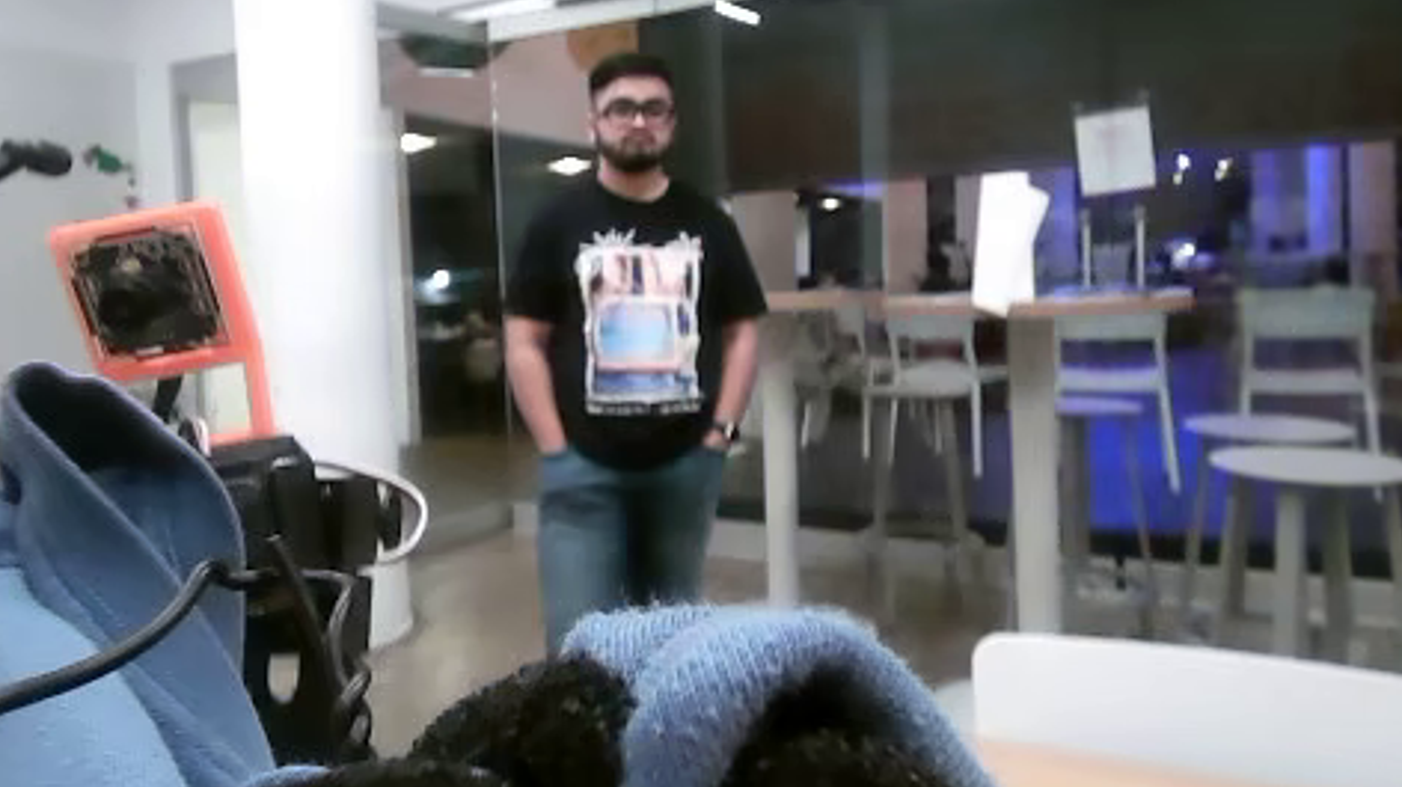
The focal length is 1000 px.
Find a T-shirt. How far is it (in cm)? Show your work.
Location: (631, 283)
Edges: (581, 179), (701, 438)
Size in pixels = sqrt((701 - 581)^2 + (438 - 179)^2) = 285 px
Actual size: about 50.3 cm
Depth = focal length * actual size / size in pixels = 1000 * 50.3 / 285 = 176.5 cm
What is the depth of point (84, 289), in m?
0.306
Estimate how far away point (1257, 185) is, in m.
2.760
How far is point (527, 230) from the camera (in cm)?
181.8
